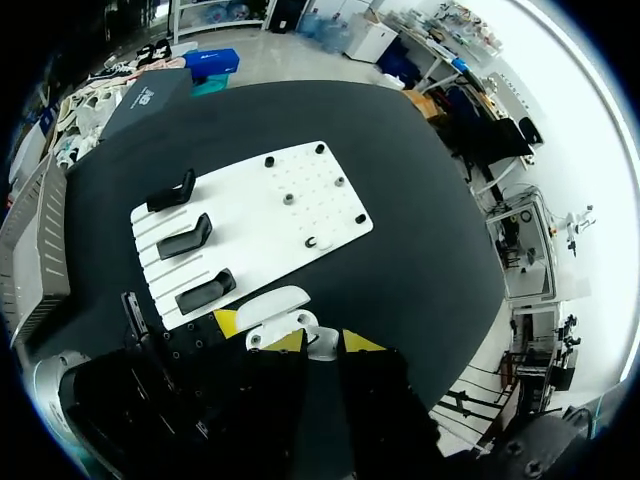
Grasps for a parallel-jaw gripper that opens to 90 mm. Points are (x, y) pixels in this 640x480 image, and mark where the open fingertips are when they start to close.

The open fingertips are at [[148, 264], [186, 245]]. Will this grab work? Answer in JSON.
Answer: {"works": false, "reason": "finger_hits_object"}

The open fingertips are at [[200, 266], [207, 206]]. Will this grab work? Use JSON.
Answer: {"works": true}

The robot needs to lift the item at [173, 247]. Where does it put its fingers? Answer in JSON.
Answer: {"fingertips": [[182, 226], [195, 260]]}

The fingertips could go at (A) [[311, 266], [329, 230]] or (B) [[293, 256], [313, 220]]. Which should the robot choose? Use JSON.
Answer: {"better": "A", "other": "slips"}

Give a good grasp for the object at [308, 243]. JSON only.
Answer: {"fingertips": [[306, 256], [326, 232]]}

